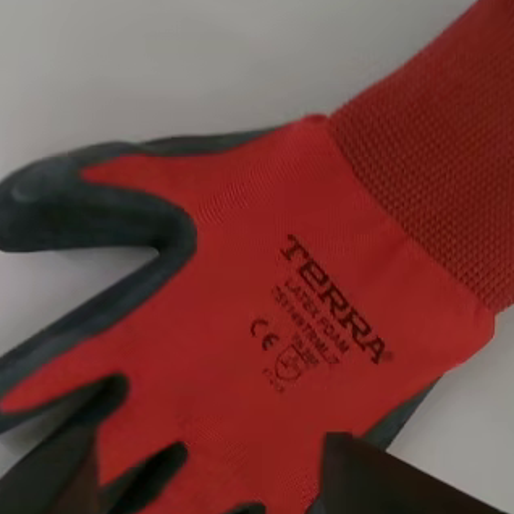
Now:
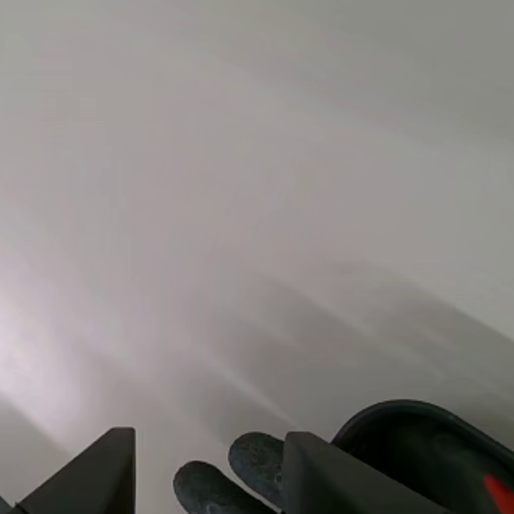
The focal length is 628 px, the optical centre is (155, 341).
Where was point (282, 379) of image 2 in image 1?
out of view
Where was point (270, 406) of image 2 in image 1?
out of view
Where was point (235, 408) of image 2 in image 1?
out of view
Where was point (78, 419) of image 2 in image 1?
out of view
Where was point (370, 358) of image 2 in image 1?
out of view
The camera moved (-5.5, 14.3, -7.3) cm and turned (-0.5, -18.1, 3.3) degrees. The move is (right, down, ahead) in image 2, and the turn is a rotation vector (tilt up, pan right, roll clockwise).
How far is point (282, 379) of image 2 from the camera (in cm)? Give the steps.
Same point in image 1: out of view, so can't triangulate
Depth ≈ 29.6 cm
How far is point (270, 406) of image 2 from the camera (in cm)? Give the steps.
Same point in image 1: out of view, so can't triangulate
Depth ≈ 29.8 cm
